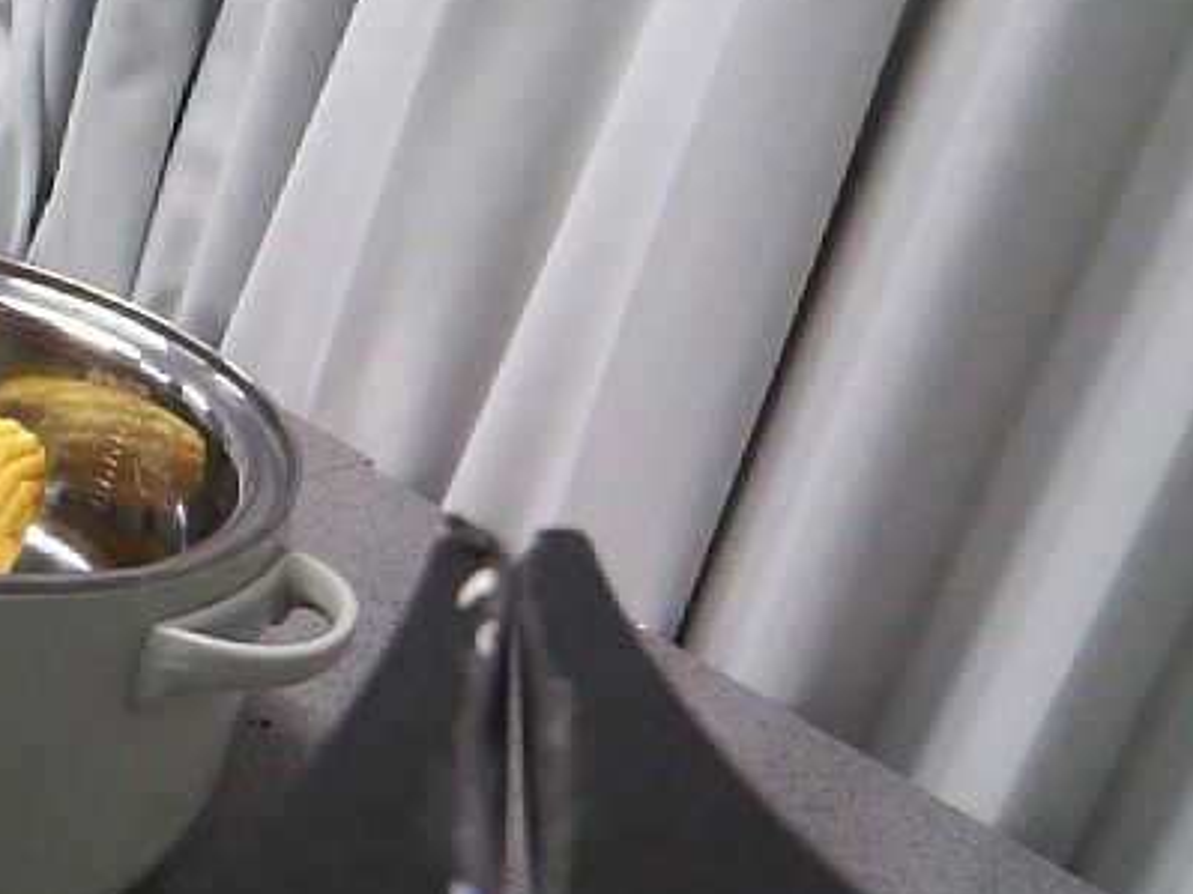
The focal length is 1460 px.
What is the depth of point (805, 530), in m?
0.739
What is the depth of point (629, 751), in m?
0.081
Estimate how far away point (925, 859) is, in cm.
65.1
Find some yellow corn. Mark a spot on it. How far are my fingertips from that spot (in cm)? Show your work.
Where the fingertips would meet: pixel (519, 632), depth ≈ 11.7 cm
Yellow corn: pixel (118, 447), depth ≈ 54.1 cm
Forward = object depth - fingertip depth = 54.1 - 11.7 = 42.4 cm
Right of the fingertips ≈ -14.6 cm
Down from the fingertips ≈ 4.6 cm
Straight-line distance = √(forward² + right² + down²) = √(42.4² + (-14.6)² + 4.6²) = 45.1 cm
